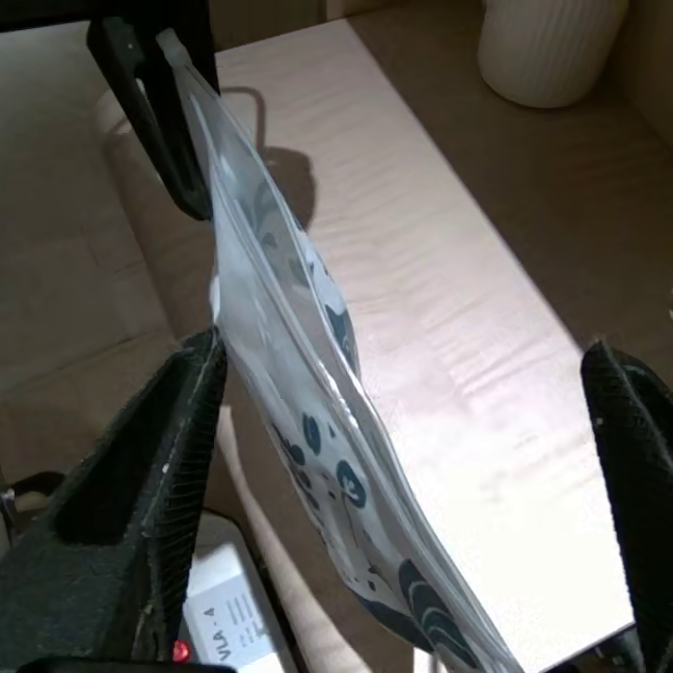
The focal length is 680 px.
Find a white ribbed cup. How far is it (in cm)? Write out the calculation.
Location: (547, 37)
Edges: (479, 54), (608, 54)
Span in the image = 608 − 479 = 129 px
True span ≈ 8.7 cm
Depth = focal length × true span ÷ span in the image = 680 × 8.7 ÷ 129 = 45.9 cm
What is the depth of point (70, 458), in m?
1.136
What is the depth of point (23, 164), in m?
1.443
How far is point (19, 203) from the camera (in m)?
1.395
